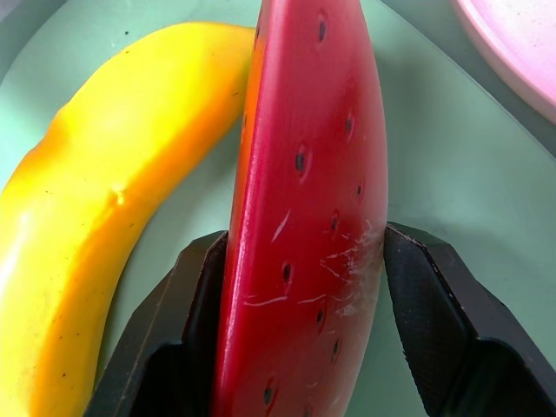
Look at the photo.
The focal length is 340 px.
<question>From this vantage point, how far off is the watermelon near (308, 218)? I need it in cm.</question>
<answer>6.8 centimetres</answer>
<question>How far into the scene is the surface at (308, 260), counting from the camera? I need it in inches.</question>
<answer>2.7 inches</answer>
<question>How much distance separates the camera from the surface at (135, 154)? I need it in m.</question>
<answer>0.092 metres</answer>
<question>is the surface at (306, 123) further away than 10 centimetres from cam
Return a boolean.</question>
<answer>false</answer>
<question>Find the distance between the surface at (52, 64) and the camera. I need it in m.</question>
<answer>0.136 metres</answer>
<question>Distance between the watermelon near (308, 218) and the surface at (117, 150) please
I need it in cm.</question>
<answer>5.7 centimetres</answer>
